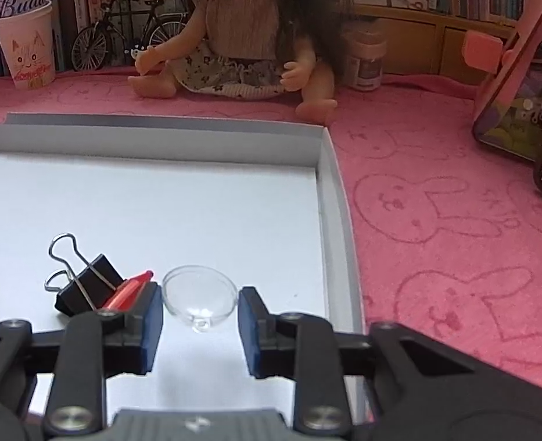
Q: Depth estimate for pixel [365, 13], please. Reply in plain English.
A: The distance from the camera to pixel [365, 13] is 0.473 meters.
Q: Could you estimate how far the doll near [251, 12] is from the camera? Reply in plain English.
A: In this image, the depth of the doll near [251, 12] is roughly 0.397 meters.
